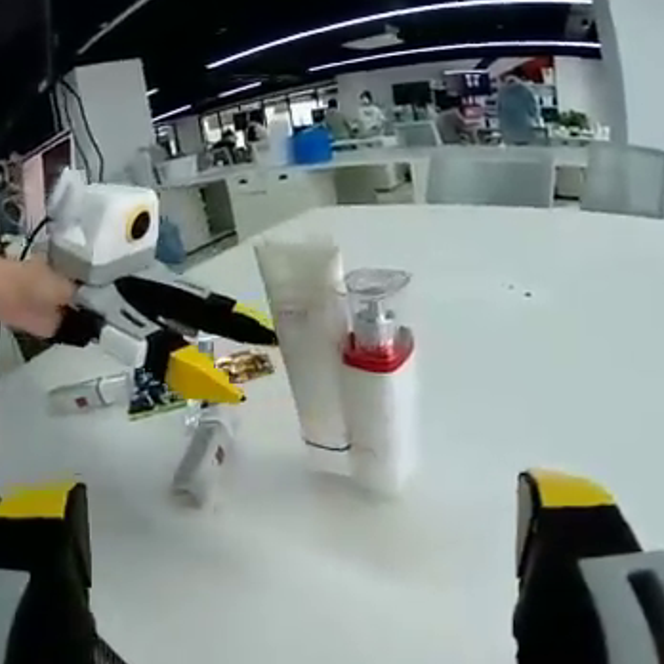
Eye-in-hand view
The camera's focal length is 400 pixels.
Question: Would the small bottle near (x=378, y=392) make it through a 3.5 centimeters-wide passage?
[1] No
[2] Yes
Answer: [1]

